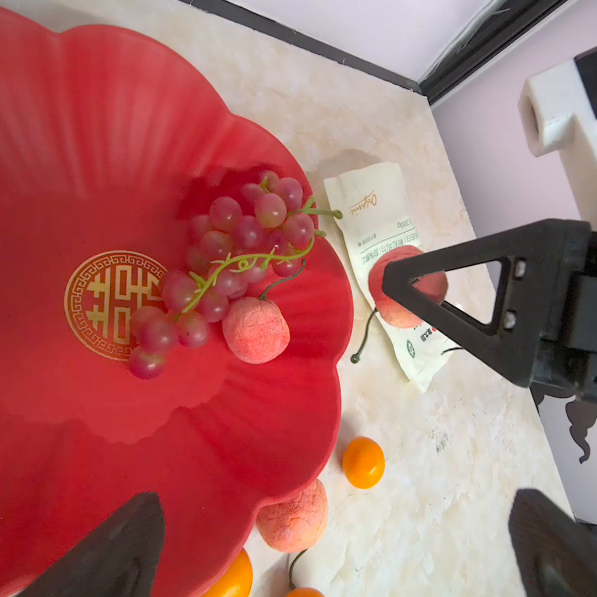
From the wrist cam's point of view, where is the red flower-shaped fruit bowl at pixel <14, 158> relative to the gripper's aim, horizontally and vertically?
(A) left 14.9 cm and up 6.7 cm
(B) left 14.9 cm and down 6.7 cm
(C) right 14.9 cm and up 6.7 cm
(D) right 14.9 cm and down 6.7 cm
A
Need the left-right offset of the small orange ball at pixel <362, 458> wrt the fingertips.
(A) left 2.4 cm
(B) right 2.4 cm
B
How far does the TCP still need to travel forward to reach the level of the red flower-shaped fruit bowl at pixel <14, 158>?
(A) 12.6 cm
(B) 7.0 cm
A
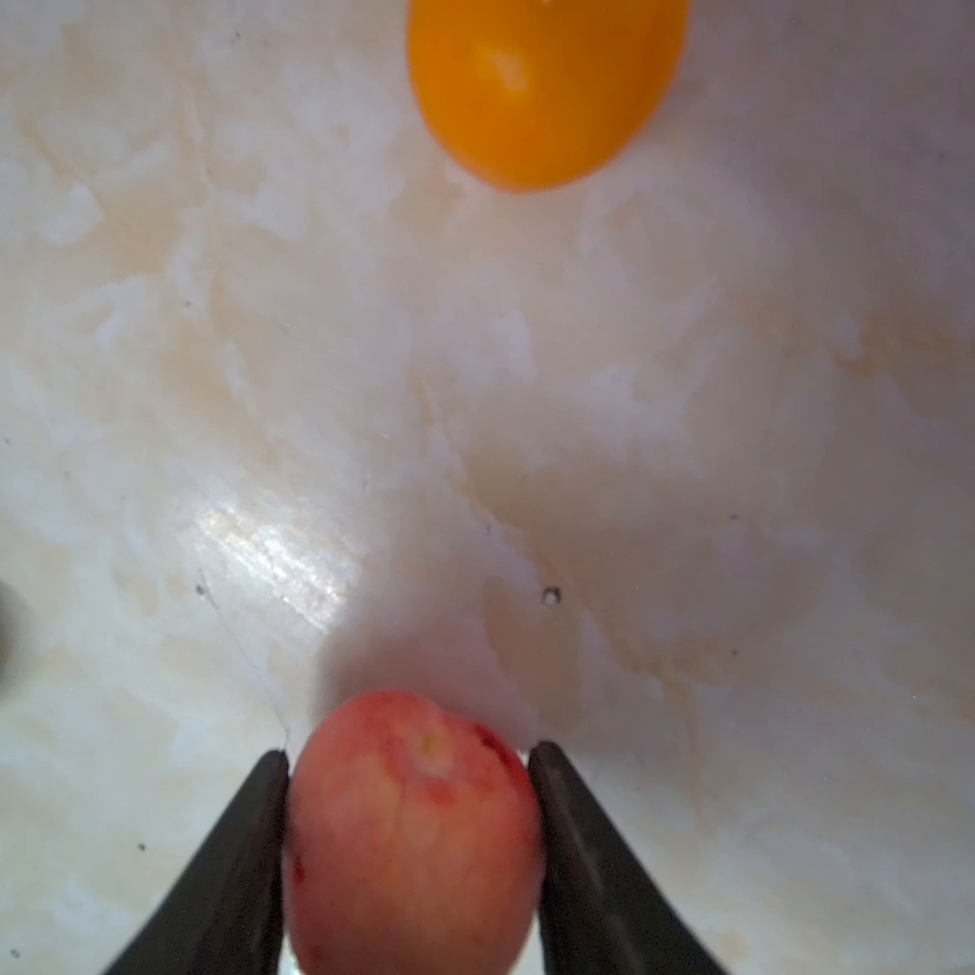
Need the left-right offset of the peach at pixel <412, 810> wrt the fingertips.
right 0.1 cm
